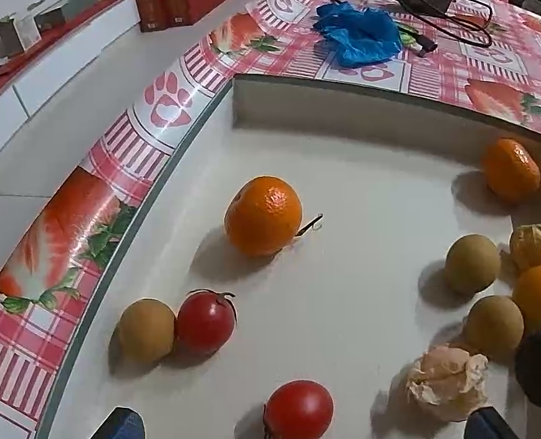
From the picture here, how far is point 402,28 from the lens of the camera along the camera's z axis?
0.35 meters

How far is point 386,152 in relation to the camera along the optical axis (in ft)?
0.74

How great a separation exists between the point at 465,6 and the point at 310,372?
59.7 cm

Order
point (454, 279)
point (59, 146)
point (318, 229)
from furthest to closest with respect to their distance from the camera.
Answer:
point (59, 146)
point (318, 229)
point (454, 279)

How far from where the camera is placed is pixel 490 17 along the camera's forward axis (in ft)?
1.48

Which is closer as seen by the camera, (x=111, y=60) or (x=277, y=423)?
(x=277, y=423)

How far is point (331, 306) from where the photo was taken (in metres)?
0.16

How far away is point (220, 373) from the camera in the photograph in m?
0.14

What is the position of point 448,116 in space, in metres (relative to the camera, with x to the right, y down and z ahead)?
(0.105, -0.067, 0.211)

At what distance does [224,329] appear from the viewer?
143 millimetres

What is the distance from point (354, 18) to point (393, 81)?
10.3cm

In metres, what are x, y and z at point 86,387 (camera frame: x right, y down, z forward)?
(-0.075, 0.062, 0.129)

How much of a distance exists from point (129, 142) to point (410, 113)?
0.17 m

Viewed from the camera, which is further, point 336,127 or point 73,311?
point 336,127

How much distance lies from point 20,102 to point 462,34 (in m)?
1.52

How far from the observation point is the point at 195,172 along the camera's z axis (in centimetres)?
21.0

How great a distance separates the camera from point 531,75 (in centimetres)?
31.9

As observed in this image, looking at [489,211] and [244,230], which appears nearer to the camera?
[244,230]

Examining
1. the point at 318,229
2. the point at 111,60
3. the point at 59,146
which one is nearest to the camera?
the point at 318,229

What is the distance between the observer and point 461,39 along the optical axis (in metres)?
0.36

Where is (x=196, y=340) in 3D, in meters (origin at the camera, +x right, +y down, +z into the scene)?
(-0.029, 0.046, 0.140)

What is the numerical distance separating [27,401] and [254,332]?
11.4cm
